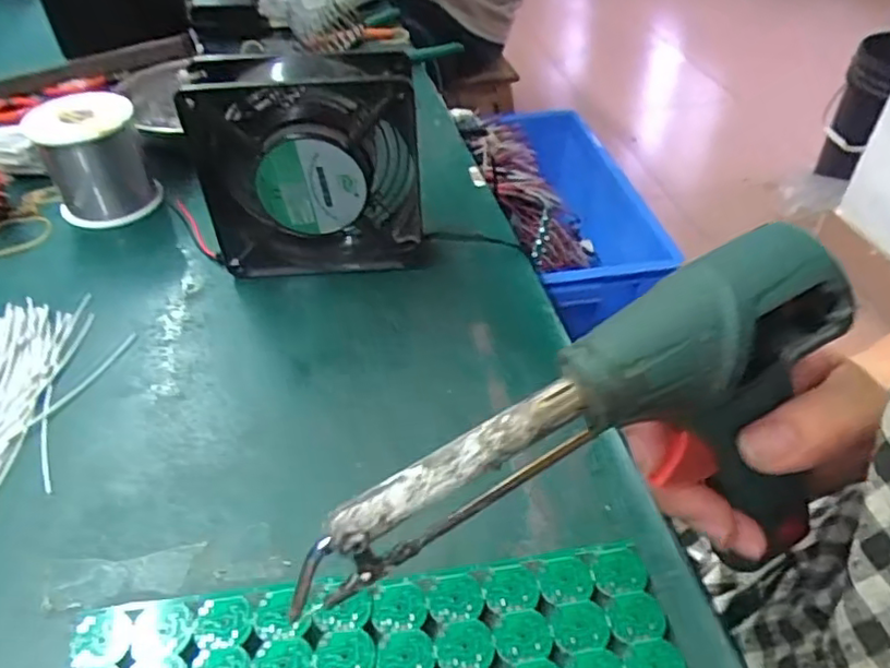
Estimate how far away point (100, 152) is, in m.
0.416
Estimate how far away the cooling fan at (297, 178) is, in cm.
38.2
